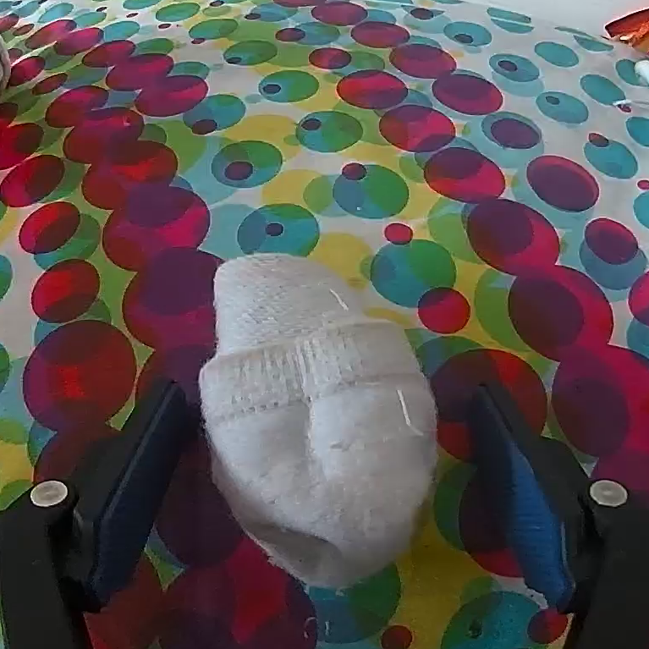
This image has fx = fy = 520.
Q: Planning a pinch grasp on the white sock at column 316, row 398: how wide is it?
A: About 4.3 cm across.
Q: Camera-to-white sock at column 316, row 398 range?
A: The camera is 9.1 cm from the white sock at column 316, row 398.
